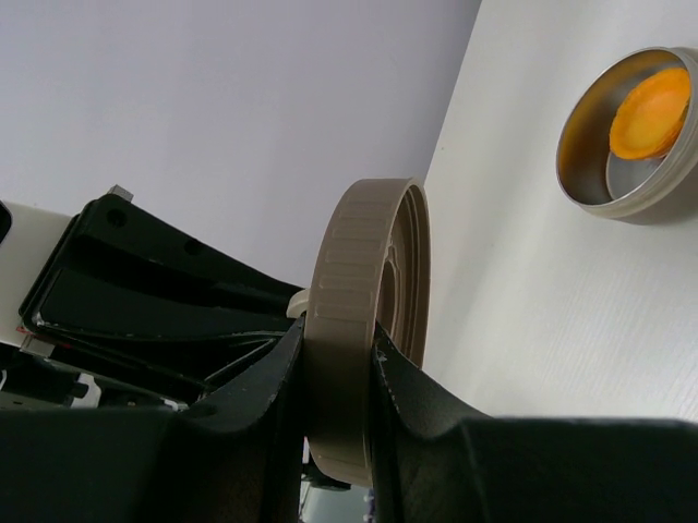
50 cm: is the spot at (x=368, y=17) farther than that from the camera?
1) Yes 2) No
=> 1
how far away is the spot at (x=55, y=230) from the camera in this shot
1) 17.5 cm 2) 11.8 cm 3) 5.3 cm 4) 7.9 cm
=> 1
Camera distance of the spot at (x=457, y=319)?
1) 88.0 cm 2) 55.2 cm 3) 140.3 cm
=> 2
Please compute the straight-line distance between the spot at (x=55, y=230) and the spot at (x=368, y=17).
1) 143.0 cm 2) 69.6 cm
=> 2
